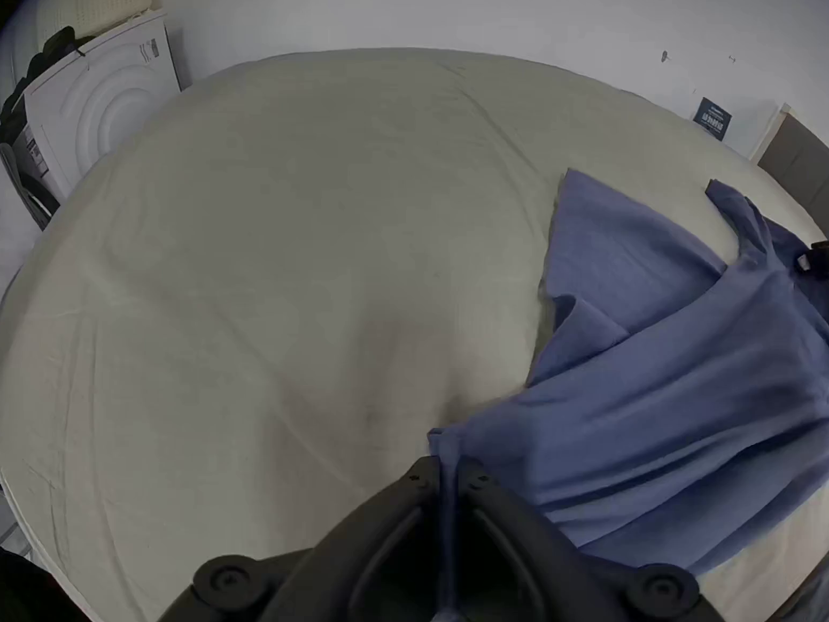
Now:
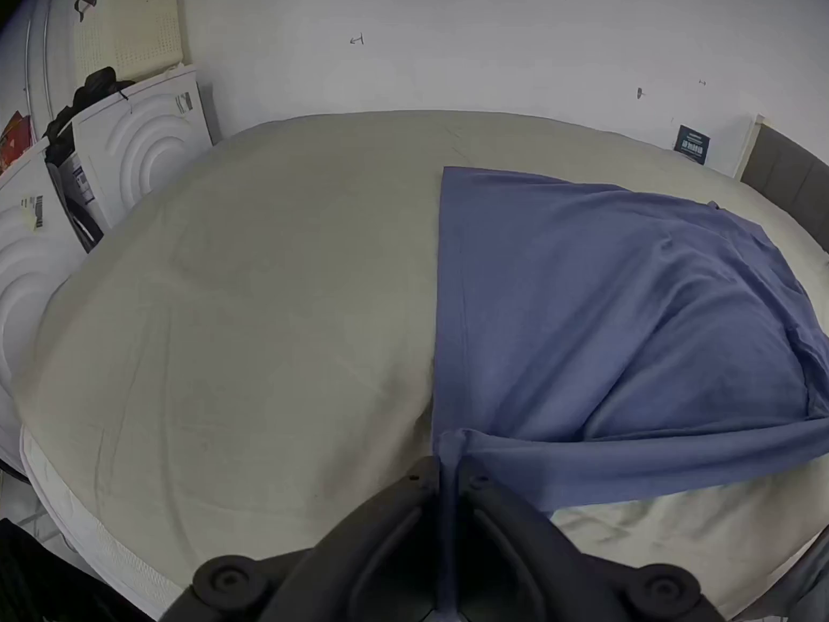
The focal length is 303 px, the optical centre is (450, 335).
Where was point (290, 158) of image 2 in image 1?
[254, 100]
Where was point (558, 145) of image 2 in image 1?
[580, 99]
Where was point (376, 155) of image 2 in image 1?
[357, 94]
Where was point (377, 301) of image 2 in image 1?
[344, 320]
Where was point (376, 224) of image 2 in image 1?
[348, 185]
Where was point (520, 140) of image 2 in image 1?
[536, 88]
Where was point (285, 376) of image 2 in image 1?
[215, 449]
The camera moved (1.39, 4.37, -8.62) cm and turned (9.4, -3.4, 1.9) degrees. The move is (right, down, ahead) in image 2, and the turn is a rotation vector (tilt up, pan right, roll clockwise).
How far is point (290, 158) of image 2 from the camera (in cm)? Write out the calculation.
Match in image 1: (254, 100)
Lens distortion: too large to triangulate
Depth ≈ 46.8 cm
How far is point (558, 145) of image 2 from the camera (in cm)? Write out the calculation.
Match in image 1: (580, 99)
Lens distortion: too large to triangulate
Depth ≈ 54.3 cm
